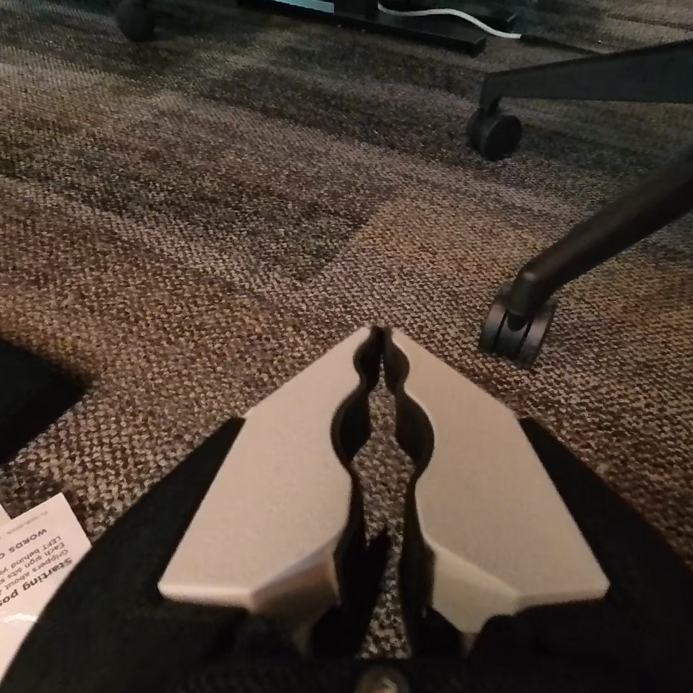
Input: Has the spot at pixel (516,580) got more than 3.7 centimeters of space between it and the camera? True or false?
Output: true
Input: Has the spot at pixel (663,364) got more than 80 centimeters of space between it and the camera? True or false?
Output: false
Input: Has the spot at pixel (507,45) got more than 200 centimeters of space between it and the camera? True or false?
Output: false
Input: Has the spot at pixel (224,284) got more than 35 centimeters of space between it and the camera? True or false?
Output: true
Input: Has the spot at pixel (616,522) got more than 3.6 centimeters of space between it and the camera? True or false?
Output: true
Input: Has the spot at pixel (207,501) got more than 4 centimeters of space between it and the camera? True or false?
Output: true
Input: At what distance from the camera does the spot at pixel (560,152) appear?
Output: 66.4 centimeters, roughly.
